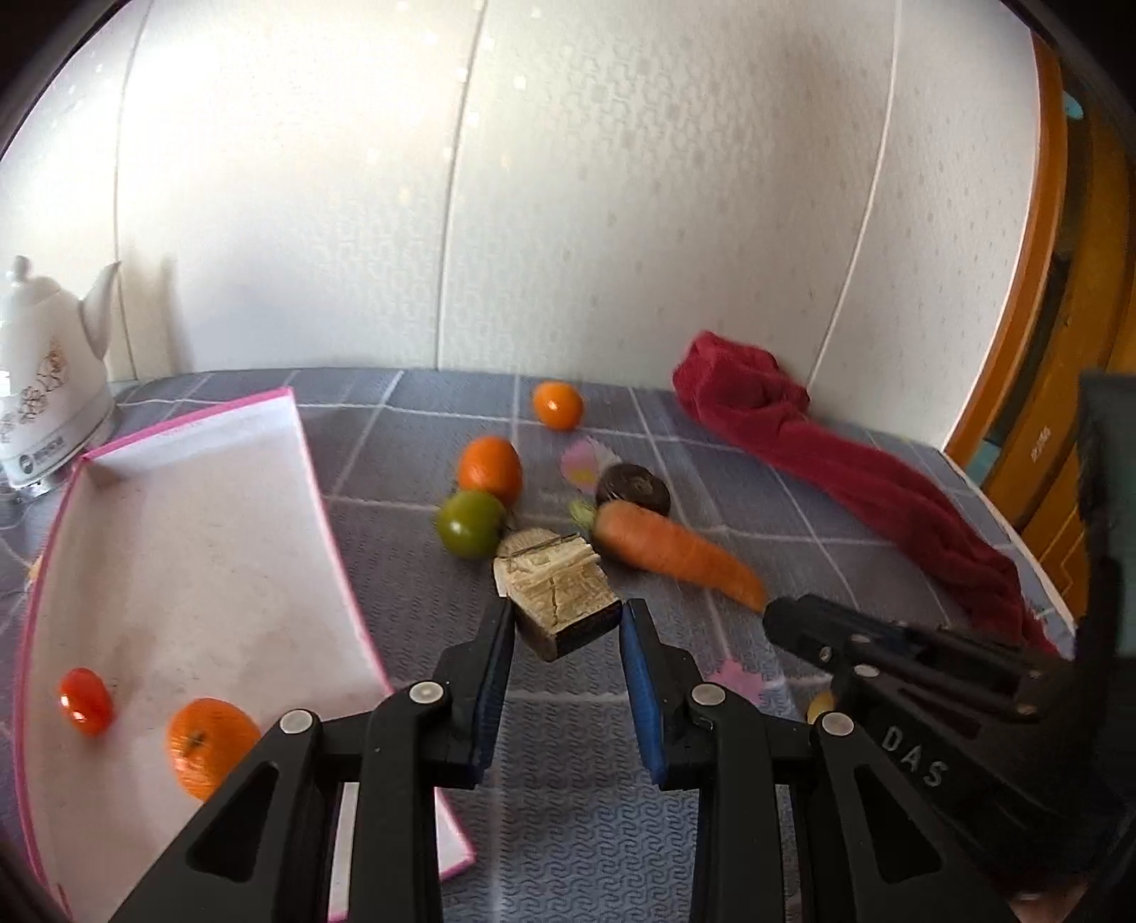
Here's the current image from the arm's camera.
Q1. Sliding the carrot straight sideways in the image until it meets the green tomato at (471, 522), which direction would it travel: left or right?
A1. left

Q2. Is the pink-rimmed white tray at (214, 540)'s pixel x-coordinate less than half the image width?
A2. yes

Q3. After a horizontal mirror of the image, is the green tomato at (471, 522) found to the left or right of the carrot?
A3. right

